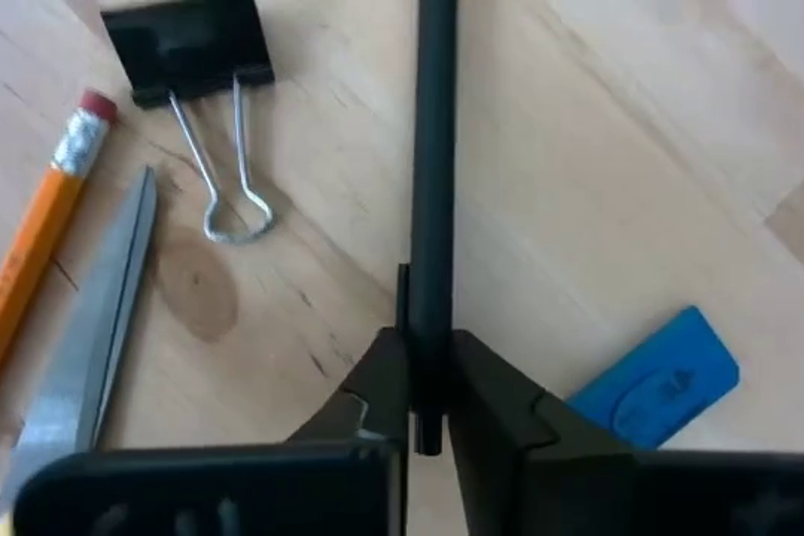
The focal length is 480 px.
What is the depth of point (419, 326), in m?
0.100
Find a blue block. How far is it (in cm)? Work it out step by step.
Location: (670, 378)
Edge pixels: (629, 351), (686, 424)
Apparent size = √((686 − 629)² + (424 − 351)²) = 93 px
Real size ≈ 2.1 cm
Distance from the camera = focal length × real size / apparent size = 480 × 2.1 / 93 = 10.8 cm
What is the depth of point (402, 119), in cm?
11.6
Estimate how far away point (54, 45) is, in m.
0.110
